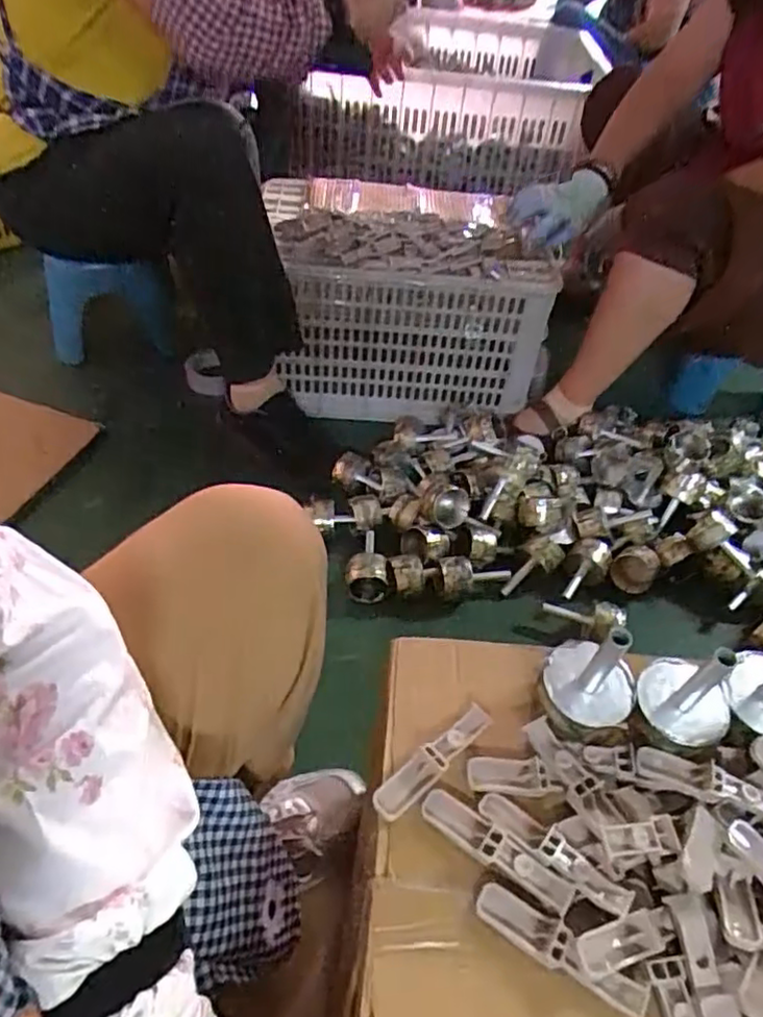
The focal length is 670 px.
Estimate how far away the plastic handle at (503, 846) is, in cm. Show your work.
Edge pixels: (424, 799), (571, 904)
True span: about 11.1 cm
Span in the image = sqrt((571 - 424)^2 + (904 - 799)^2) = 181 px
Distance = focal length * true span / span in the image = 670 * 11.1 / 181 = 41.1 cm
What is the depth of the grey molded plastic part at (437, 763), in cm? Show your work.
Edge pixels: (378, 814), (483, 711)
True span: about 9.9 cm
Span in the image = sqrt((483 - 378)^2 + (814 - 711)^2) = 147 px
Distance = focal length * true span / span in the image = 670 * 9.9 / 147 = 45.1 cm
